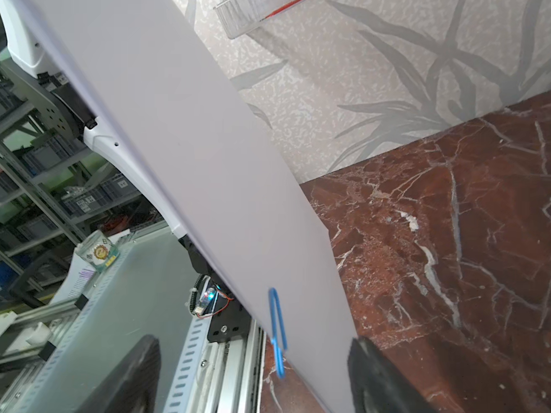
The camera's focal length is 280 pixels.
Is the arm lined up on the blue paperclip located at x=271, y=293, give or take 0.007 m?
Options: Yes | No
No
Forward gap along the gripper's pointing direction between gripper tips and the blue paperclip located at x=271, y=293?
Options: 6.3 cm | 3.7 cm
3.7 cm
